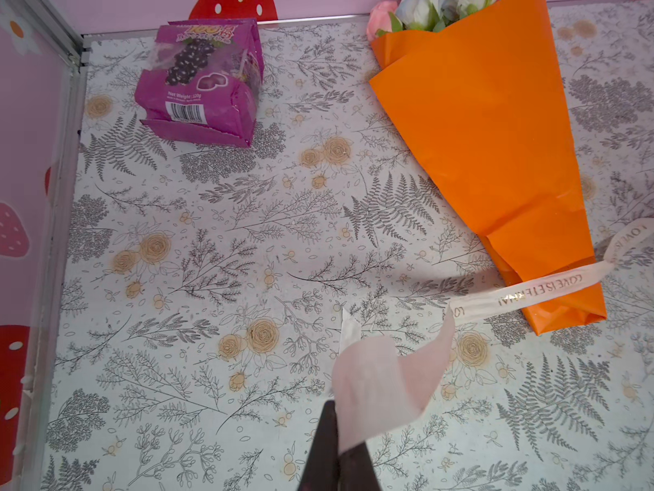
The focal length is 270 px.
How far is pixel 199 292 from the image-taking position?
355 millimetres

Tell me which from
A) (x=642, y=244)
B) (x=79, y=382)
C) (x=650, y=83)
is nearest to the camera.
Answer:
(x=79, y=382)

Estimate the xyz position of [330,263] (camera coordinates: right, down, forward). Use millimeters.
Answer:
(6, 24, 363)

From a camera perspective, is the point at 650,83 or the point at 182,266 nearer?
the point at 182,266

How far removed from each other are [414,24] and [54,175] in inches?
23.19

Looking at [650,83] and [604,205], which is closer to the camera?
[604,205]

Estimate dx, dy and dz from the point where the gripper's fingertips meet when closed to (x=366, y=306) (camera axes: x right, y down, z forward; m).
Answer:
(0.048, 0.019, 0.254)

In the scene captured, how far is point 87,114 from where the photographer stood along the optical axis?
0.437 metres

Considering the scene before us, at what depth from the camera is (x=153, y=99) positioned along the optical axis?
0.360 metres

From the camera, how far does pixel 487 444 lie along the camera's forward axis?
297 millimetres

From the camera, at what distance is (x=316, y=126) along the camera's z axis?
1.397 ft

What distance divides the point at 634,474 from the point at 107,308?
2.133ft

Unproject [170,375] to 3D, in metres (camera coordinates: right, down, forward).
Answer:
(-0.184, 0.144, 0.327)

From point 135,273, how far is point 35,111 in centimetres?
29.9

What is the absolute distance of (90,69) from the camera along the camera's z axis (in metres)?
0.461

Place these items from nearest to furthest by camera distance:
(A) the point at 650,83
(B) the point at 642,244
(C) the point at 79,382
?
(C) the point at 79,382 → (B) the point at 642,244 → (A) the point at 650,83

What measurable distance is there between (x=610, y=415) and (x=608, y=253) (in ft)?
0.640

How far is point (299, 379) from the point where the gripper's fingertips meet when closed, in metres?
0.252

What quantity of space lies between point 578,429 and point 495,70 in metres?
0.456

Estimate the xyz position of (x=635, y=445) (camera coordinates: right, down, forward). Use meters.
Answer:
(0.362, 0.218, 0.293)

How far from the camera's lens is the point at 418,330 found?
336mm

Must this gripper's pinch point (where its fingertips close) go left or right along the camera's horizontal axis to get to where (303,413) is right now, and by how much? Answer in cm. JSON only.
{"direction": "left", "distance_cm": 3.1}

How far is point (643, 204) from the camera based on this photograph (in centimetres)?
38.1

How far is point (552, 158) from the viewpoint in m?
0.372

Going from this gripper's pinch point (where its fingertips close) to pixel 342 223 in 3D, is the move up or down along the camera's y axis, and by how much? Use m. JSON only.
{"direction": "up", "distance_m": 0.082}

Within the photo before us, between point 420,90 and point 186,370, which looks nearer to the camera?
point 186,370

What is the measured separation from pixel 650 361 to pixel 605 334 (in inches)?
2.32
